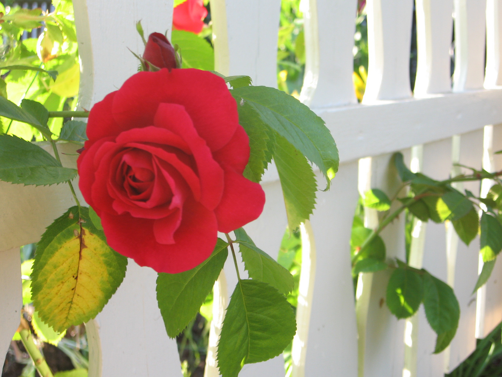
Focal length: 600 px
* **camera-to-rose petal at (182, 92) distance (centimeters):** 25.0
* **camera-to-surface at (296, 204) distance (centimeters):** 34.7
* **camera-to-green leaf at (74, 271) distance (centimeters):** 30.6
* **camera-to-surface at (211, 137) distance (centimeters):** 24.8
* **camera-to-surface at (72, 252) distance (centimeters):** 30.5
